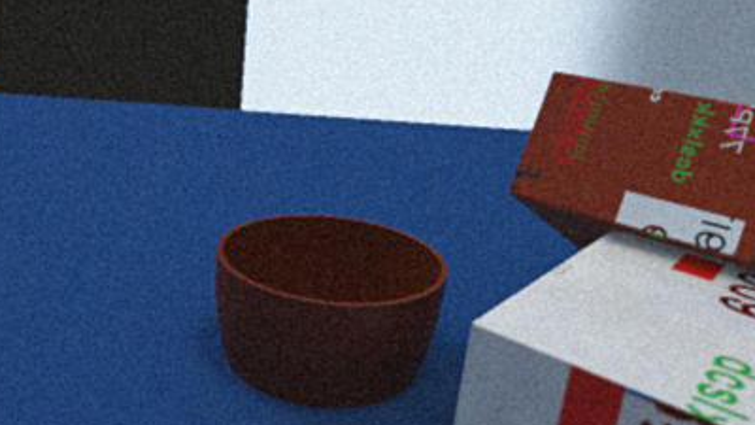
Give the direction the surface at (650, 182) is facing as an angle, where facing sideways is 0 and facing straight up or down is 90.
~25 degrees
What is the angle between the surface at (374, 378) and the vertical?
~11 degrees
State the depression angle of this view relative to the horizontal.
~18 degrees
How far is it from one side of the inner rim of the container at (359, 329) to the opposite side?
~0.073 m
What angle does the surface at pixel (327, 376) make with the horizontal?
~80 degrees
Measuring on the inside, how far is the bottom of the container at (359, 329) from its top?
~0.033 m
